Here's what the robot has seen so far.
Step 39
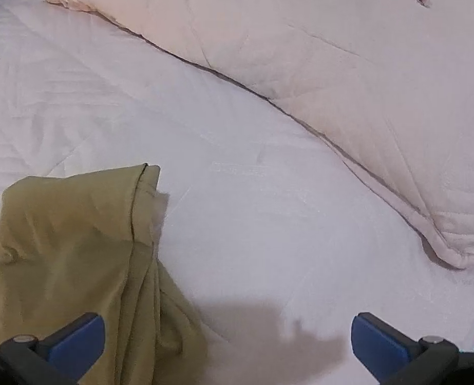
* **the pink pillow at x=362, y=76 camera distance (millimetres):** 328
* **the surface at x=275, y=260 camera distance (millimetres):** 303
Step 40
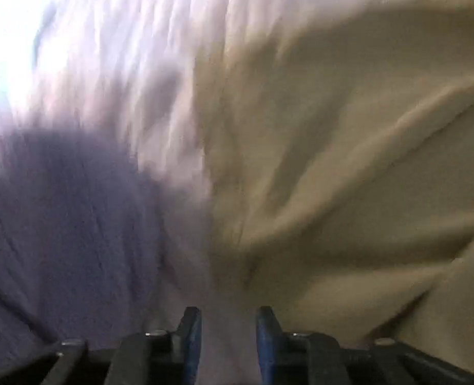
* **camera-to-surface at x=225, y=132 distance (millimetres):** 249
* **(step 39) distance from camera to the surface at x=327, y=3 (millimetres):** 361
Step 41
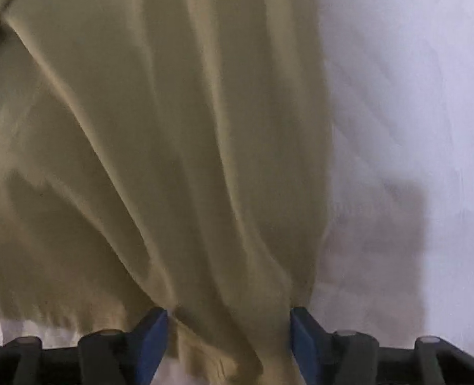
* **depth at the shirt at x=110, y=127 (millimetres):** 152
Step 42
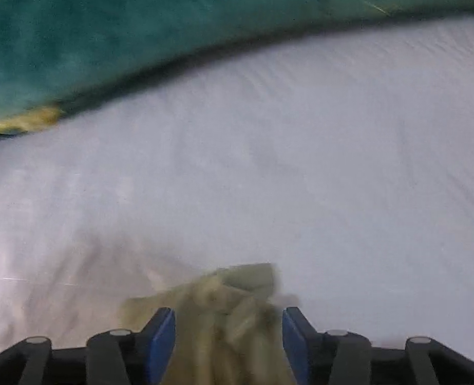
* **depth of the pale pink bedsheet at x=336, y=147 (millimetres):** 369
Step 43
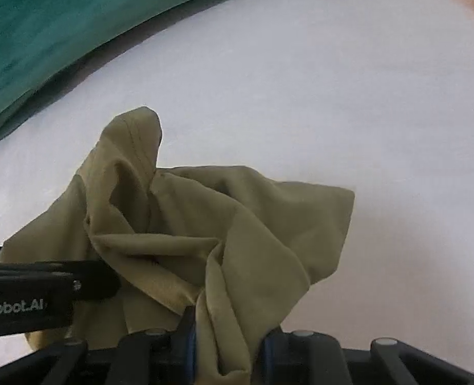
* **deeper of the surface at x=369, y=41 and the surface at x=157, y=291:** surface at x=369, y=41
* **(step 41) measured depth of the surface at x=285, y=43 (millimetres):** 133
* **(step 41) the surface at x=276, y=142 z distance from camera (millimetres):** 135
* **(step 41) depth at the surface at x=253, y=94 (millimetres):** 134
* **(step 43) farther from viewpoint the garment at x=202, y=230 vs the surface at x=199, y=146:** surface at x=199, y=146
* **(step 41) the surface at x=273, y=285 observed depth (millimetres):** 136
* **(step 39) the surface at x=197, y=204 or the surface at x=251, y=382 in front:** surface at x=251, y=382
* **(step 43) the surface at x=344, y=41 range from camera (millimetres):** 454
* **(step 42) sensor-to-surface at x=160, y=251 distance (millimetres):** 359
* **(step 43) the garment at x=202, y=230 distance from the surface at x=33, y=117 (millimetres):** 542
